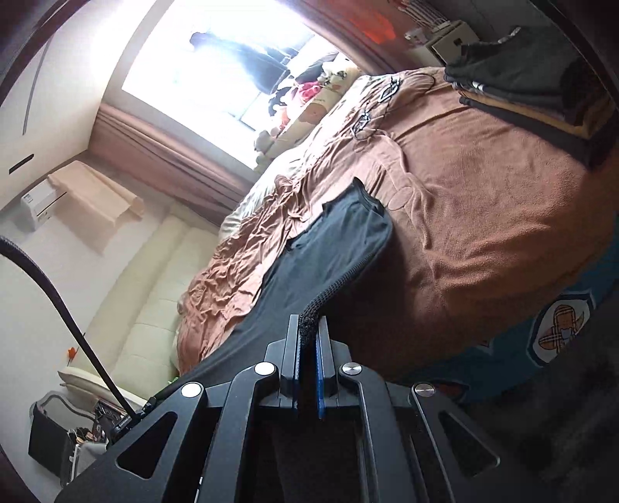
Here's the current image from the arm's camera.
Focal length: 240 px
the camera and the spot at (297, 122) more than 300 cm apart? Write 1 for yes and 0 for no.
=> 0
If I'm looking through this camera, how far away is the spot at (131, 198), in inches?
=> 57.2 in
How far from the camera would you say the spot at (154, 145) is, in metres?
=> 1.438 m
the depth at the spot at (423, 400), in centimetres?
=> 6.5 cm
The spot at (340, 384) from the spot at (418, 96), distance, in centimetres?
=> 66.4 cm
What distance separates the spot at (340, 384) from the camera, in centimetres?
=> 8.2 cm
